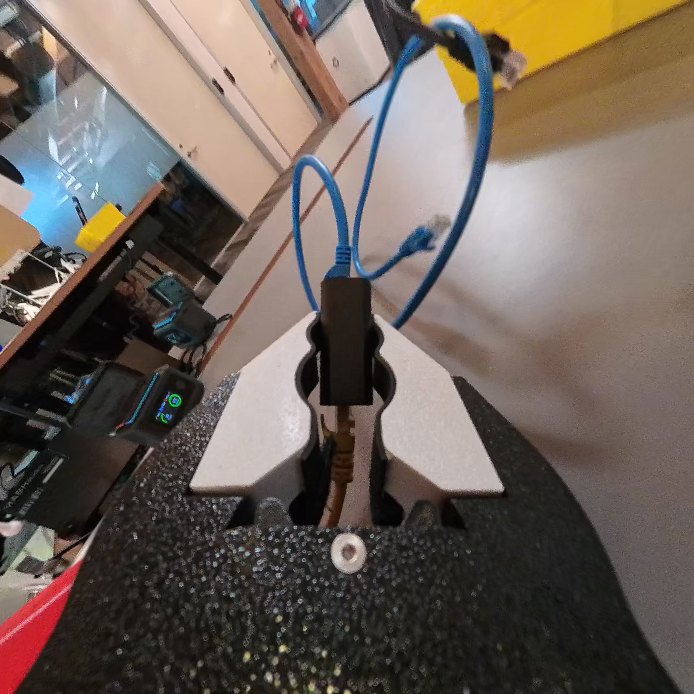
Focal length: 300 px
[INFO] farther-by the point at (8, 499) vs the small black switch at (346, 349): 25.1cm
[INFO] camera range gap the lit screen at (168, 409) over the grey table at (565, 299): 15.0cm
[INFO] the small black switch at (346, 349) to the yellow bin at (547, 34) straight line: 35.7cm
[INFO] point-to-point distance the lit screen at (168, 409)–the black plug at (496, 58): 35.3cm
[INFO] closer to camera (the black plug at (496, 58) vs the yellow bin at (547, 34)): the black plug
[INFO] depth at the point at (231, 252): 352.1cm
